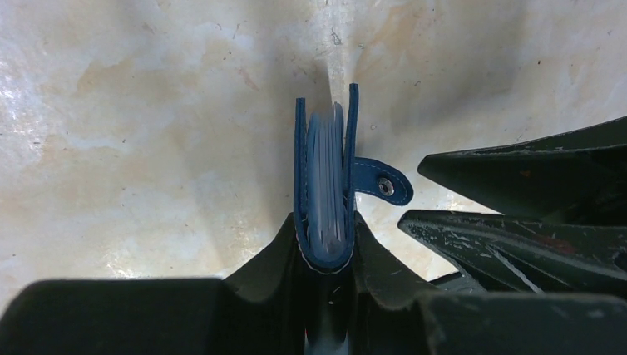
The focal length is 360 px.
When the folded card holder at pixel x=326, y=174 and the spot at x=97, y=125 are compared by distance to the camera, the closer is the folded card holder at pixel x=326, y=174.
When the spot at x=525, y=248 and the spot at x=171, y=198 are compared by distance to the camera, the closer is the spot at x=525, y=248.
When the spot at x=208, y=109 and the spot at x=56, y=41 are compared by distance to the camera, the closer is the spot at x=56, y=41.
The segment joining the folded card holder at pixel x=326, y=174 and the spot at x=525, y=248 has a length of 77 millimeters.
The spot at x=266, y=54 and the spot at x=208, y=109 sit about 32 millimeters from each other.
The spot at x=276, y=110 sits 152 millimeters from the camera.
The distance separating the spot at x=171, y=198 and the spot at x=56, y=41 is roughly 71 millimeters.
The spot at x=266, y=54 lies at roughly 139 millimeters from the camera.
